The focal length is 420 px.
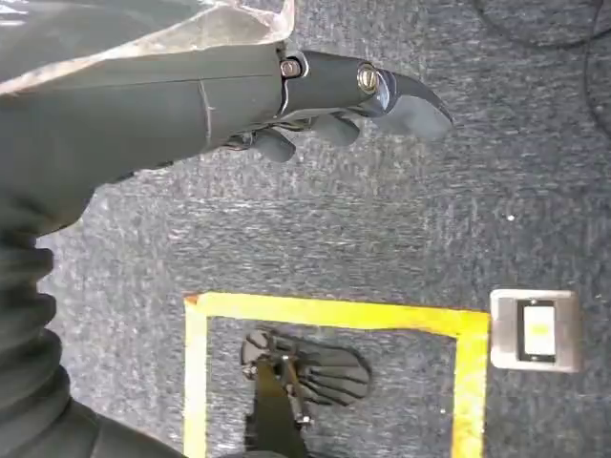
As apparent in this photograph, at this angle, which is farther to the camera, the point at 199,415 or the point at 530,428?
the point at 199,415

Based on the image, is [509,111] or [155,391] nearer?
[509,111]

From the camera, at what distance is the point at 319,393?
69.3cm

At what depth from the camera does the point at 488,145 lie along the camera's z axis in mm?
605

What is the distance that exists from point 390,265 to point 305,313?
6.70 inches

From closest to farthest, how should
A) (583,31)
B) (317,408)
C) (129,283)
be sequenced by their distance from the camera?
(583,31), (317,408), (129,283)

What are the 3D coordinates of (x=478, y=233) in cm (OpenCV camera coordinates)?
(26.1, 0.6, 61.0)

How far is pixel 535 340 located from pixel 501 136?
0.30 metres

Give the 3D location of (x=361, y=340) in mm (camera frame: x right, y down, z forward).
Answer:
(93, 183, 679)

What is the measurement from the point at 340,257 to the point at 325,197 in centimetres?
10.3

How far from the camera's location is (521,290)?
58.9 centimetres

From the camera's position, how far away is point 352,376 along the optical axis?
0.68 metres

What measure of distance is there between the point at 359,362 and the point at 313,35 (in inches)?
21.74

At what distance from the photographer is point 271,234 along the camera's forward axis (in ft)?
2.43

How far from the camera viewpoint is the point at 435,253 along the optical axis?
634 mm

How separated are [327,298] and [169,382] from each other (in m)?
0.38

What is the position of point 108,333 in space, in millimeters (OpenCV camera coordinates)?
(-412, 220, 888)

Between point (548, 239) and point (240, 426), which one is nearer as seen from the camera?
point (548, 239)

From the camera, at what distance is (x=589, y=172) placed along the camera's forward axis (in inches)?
21.93

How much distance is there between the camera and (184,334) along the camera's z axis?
0.81m

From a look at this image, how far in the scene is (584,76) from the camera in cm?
55.9

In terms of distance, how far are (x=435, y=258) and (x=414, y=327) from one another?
0.379 ft

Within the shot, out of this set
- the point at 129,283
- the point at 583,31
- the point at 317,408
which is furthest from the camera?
the point at 129,283
